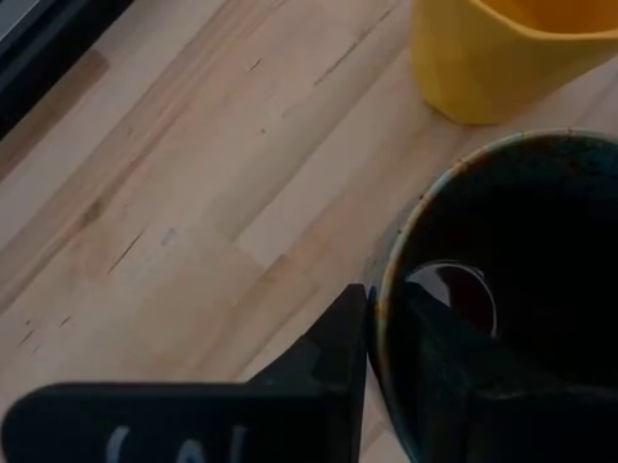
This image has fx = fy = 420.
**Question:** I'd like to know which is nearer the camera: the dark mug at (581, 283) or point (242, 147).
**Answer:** the dark mug at (581, 283)

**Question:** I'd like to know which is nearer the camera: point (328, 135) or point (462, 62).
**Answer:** point (462, 62)

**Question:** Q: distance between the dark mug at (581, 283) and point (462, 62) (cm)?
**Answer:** approx. 9.1 centimetres

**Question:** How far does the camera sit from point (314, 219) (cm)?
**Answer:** approx. 21.1 centimetres

